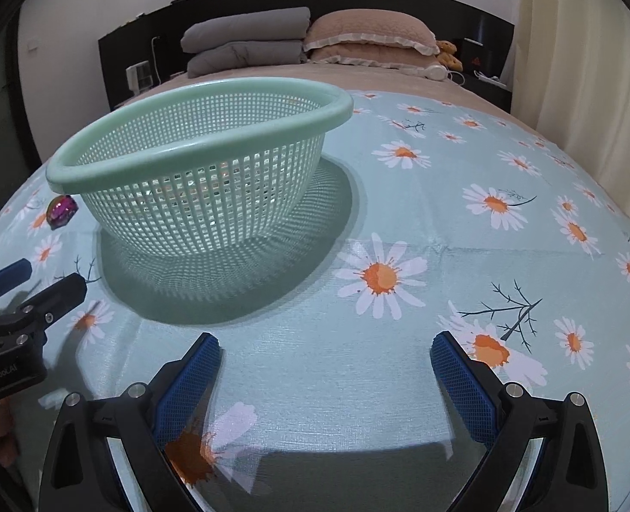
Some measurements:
Give me the range from the camera to the point at [185, 453].
Answer:
The depth of the point at [185, 453] is 74 millimeters.
Tell me whether the point at [333, 115] is closer to the camera than the point at [185, 376]. True or false?
Answer:
False.
Can you tell how far the point at [367, 425] is from the camera?
Answer:
The camera sees the point at [367, 425] at a depth of 87 millimeters.
From this vantage point, how far off is the point at [237, 458]?
Answer:
From where the picture was taken, the point at [237, 458] is about 75 millimeters away.
What's the range from the camera to the point at [408, 320]?
Answer:
The distance between the lens and the point at [408, 320] is 123 millimeters.
Distance between the point at [185, 376] and the point at [367, 425] please
Answer:
The straight-line distance between the point at [185, 376] and the point at [367, 425] is 71 millimeters.
